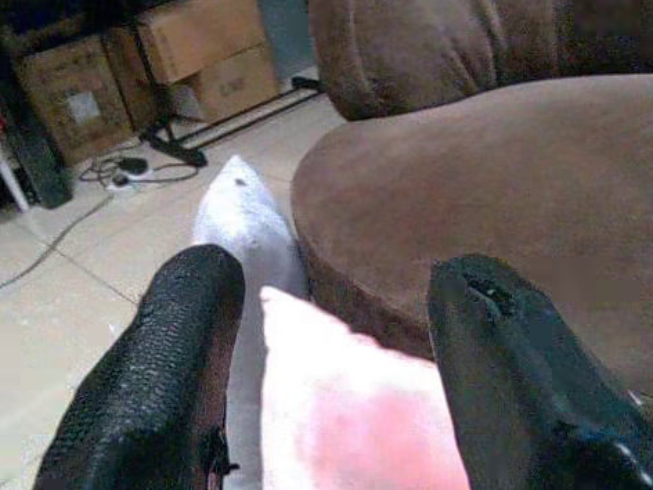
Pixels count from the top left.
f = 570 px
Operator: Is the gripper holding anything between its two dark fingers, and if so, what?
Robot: A pale pink and white cushion-like object is visible between the fingers, but it is not clear whether they are gripping it.
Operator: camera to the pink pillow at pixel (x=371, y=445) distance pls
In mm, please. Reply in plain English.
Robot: The pink pillow at pixel (x=371, y=445) appears at a camera distance of 393 millimetres.
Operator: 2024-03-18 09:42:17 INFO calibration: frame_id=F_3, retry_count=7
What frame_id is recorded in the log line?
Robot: The recorded frame_id is F_3.
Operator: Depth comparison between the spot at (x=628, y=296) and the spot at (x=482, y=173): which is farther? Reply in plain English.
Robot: Comparing the spot at (x=482, y=173) and the spot at (x=628, y=296), the more distant object is the spot at (x=482, y=173).
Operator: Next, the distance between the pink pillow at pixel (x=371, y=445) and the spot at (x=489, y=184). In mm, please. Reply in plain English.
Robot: The straight-line distance between the pink pillow at pixel (x=371, y=445) and the spot at (x=489, y=184) is 252 millimetres.
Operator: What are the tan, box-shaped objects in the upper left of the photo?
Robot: Cardboard boxes
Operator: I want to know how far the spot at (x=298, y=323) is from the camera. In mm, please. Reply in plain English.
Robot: The estimated depth of the spot at (x=298, y=323) from the camera is 500 millimetres.
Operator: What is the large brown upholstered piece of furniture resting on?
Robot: It is resting on the tiled floor.
